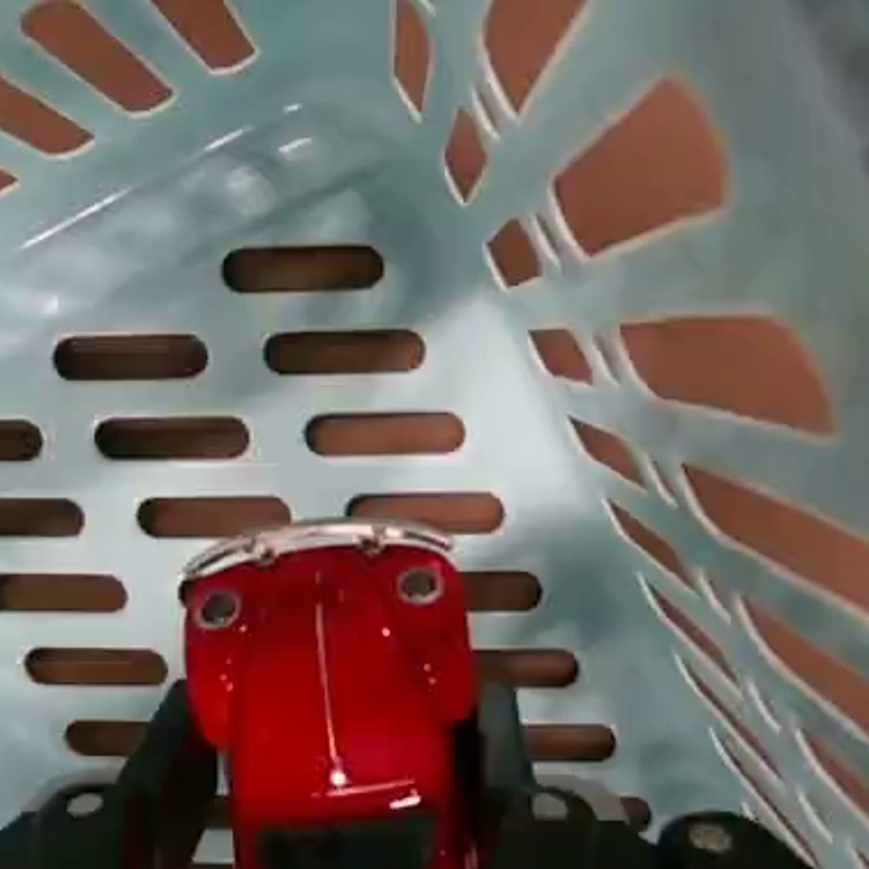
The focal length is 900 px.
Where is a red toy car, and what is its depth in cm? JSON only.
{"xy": [330, 676], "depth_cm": 12.6}
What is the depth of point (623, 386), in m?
0.150
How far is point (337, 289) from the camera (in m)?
0.207
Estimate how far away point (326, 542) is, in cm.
14.2
